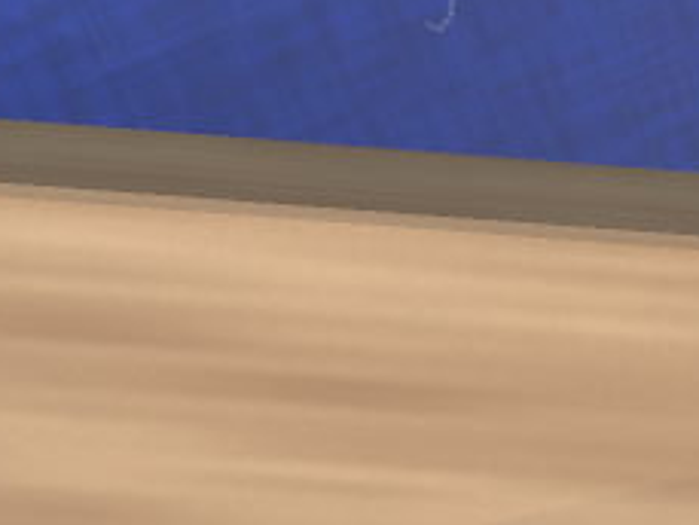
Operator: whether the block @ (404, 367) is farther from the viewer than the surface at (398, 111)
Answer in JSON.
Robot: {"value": false}
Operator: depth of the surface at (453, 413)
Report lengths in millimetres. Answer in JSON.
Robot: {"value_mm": 105}
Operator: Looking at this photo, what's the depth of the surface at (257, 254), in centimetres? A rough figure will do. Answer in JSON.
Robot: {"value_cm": 10}
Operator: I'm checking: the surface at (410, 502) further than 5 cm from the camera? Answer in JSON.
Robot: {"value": true}
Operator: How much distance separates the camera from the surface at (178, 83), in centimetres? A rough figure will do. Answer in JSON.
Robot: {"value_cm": 13}
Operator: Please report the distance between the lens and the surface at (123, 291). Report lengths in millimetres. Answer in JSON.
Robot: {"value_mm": 99}
